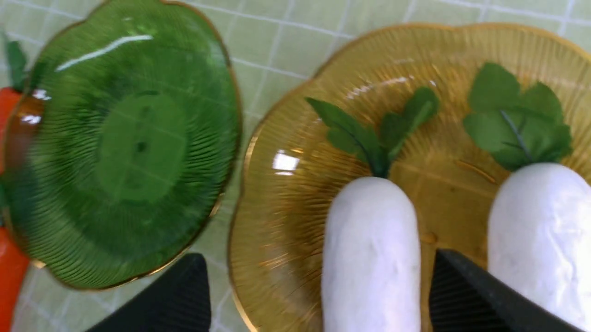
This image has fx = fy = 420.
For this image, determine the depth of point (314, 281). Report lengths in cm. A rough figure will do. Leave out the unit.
27
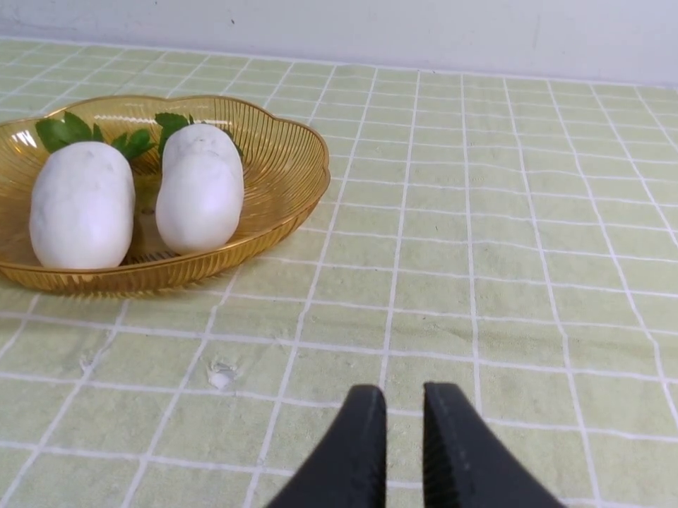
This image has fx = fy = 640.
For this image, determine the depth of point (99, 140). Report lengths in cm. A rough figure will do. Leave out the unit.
48
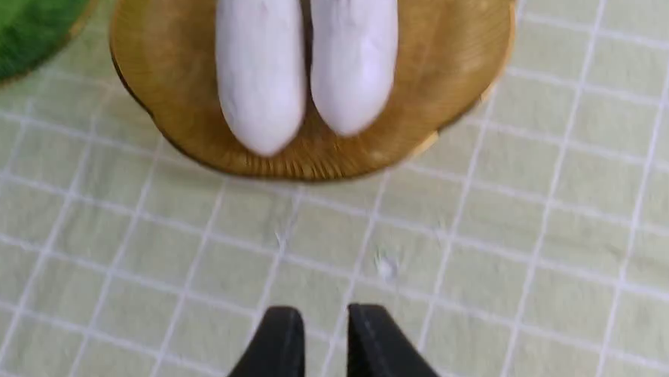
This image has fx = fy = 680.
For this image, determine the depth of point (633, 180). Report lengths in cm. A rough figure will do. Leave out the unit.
41
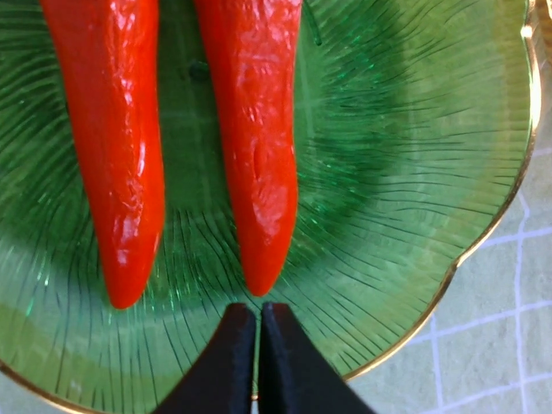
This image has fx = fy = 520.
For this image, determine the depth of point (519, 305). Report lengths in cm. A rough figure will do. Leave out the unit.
26
